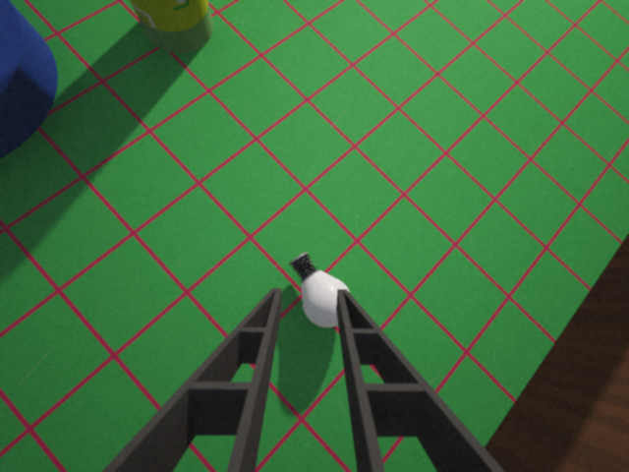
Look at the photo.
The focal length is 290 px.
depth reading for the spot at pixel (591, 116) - 21 centimeters
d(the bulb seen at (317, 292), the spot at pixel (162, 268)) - 8 centimeters
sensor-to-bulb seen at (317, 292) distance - 14 centimeters
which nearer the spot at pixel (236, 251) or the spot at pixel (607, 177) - the spot at pixel (236, 251)
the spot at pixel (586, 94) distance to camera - 21 centimeters
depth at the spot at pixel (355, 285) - 16 centimeters
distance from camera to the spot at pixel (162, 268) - 15 centimeters
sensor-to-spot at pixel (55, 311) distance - 14 centimeters
